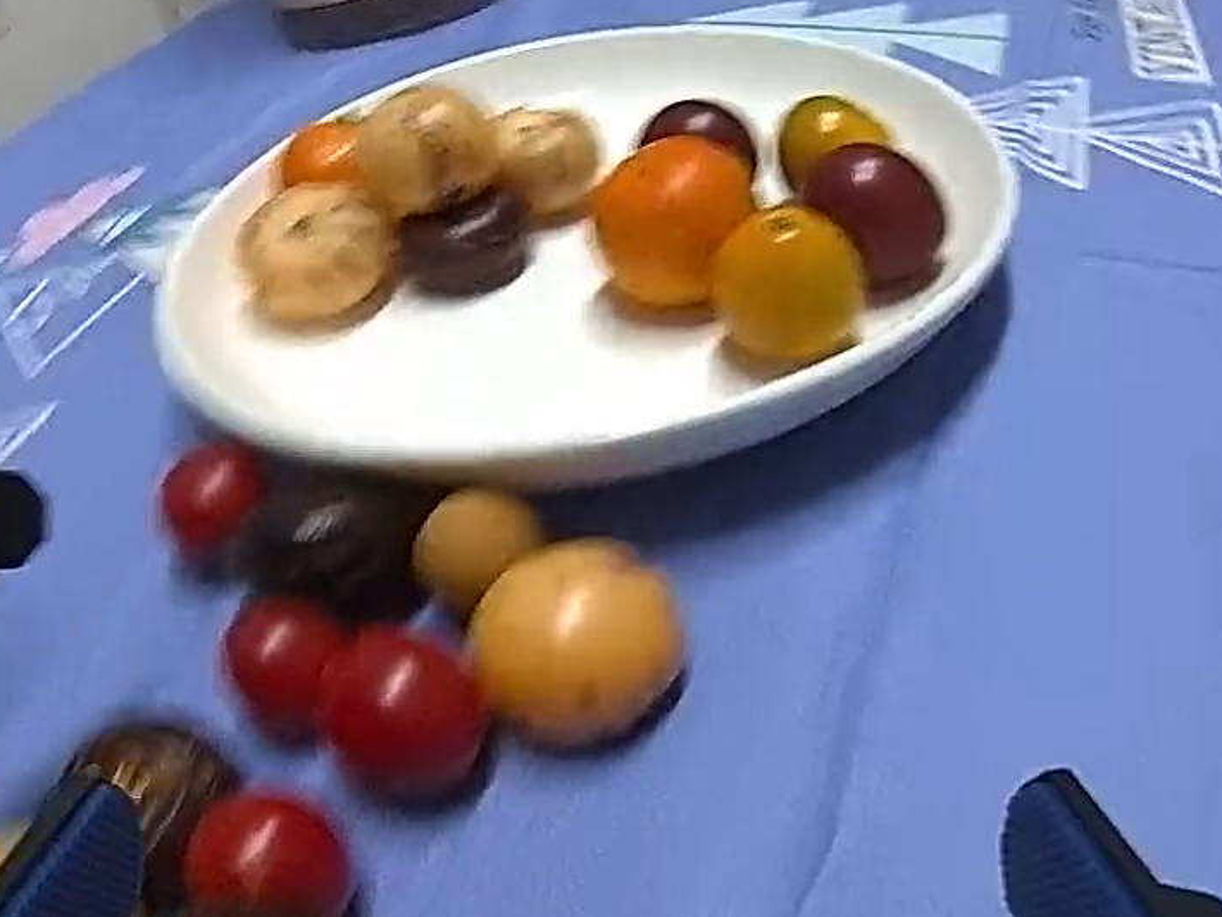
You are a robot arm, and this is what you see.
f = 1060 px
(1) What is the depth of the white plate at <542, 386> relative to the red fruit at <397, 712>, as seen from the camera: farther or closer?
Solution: Farther.
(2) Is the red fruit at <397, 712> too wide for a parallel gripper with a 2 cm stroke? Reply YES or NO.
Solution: YES.
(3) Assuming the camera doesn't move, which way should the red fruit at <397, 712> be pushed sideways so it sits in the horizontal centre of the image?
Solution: Right.
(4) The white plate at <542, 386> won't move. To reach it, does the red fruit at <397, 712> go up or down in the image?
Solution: Up.
